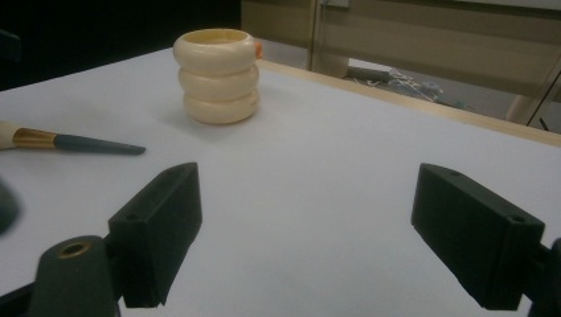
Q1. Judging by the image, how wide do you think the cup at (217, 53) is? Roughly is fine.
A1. 10 cm

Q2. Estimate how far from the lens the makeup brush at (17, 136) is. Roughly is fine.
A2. 31 cm

